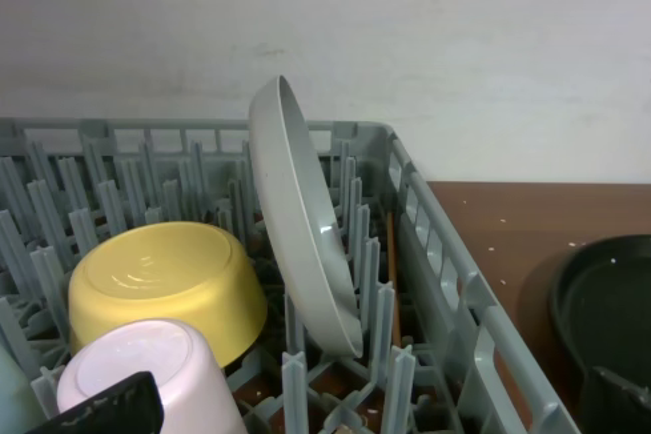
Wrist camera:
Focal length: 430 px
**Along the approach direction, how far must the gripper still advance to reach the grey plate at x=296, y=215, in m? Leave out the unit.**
0.106

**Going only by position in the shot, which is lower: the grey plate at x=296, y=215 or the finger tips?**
the finger tips

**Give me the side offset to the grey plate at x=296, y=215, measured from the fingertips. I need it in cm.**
3.4 to the left

